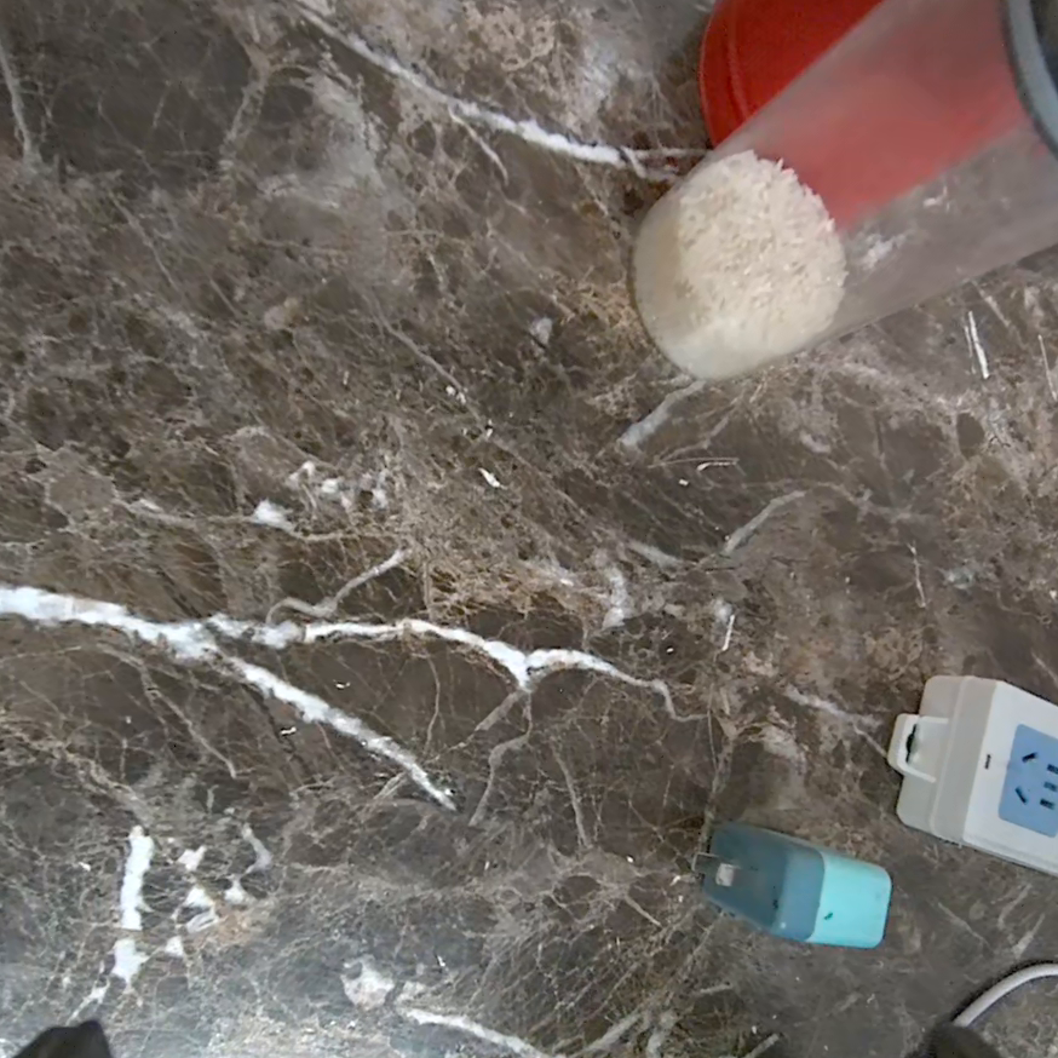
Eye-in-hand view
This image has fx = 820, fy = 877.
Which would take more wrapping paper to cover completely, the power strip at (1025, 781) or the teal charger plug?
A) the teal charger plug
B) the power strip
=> B)
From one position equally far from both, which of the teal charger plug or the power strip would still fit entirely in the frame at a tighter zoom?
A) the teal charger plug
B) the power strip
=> A)
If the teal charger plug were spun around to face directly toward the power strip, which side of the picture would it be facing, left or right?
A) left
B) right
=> B)
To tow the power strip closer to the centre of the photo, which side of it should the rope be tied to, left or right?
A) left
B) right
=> A)
